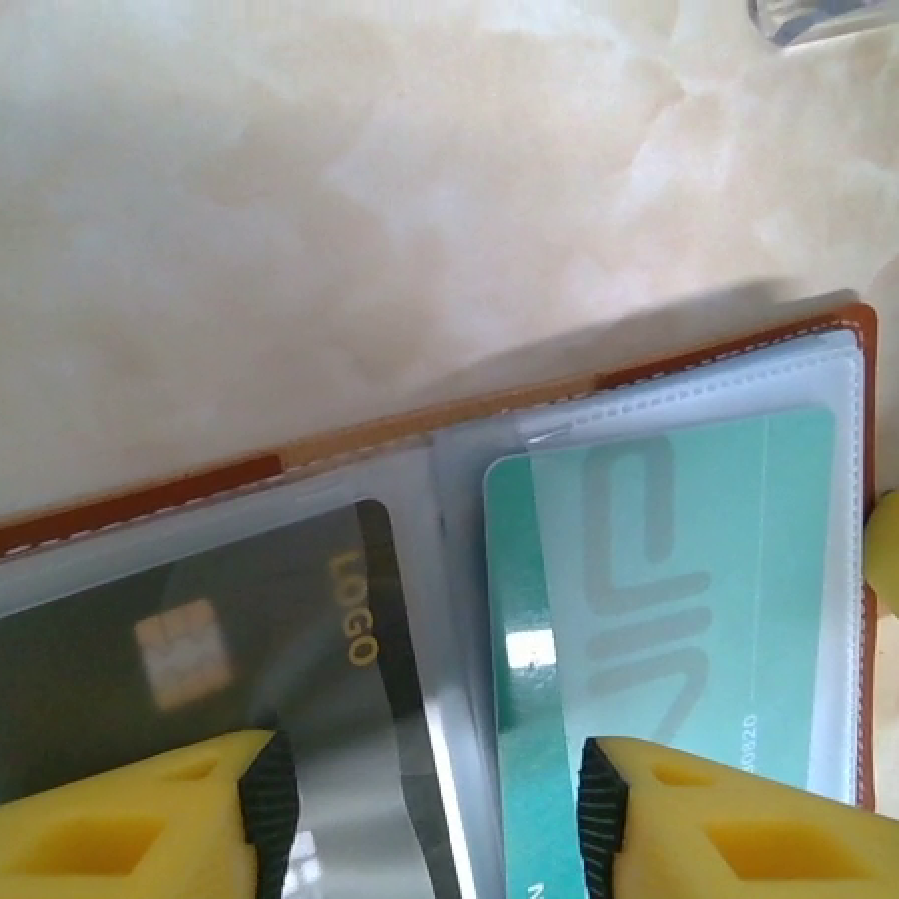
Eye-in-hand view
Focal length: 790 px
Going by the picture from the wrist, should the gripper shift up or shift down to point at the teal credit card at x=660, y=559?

up

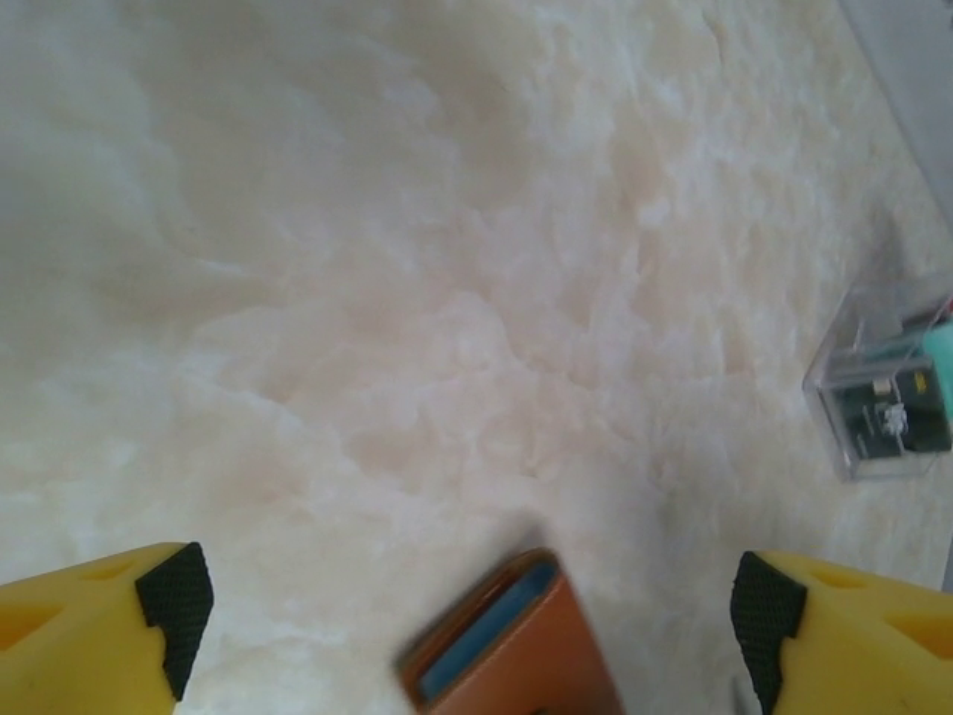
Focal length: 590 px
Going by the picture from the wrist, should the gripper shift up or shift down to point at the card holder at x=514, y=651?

down

